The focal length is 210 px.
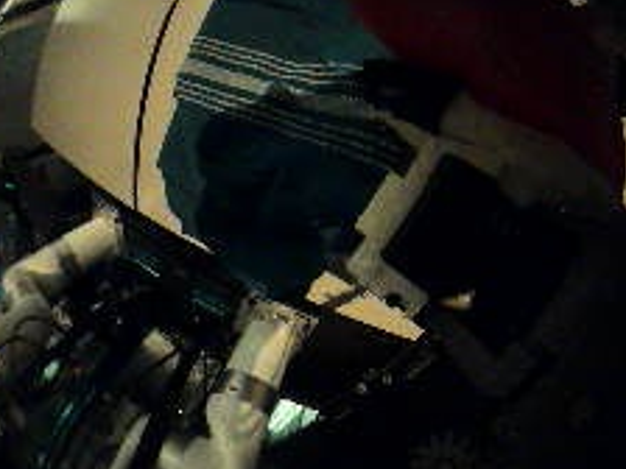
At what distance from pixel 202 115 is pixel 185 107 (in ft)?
0.08

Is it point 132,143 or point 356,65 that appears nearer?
point 356,65

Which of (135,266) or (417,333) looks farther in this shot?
(135,266)

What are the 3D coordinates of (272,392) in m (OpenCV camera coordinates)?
(-0.061, 0.238, 0.272)

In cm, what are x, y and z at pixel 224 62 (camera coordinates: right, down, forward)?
(-8.3, -16.1, 15.4)

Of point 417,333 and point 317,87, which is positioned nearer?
point 317,87

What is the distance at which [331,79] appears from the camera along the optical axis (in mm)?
154

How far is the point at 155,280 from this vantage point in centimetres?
44.0

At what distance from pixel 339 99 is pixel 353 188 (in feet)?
0.24

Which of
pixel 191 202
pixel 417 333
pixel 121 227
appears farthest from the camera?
pixel 121 227

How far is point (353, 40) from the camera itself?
13.8cm

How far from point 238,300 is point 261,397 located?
0.19 meters

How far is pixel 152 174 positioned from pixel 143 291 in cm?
39.1

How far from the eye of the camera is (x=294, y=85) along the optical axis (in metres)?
0.16

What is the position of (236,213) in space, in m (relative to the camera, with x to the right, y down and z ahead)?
(-0.078, -0.021, 0.210)

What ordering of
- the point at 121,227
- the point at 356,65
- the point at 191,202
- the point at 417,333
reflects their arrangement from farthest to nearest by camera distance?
the point at 121,227 > the point at 417,333 > the point at 191,202 > the point at 356,65

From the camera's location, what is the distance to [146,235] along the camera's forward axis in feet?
1.25

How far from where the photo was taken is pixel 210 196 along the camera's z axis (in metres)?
0.21

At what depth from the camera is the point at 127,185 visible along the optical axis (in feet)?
0.88

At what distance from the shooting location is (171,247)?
0.38 metres

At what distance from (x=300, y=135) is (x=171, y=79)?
0.19 meters

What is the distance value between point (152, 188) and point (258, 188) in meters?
0.20

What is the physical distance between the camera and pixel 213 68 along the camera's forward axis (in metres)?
0.15
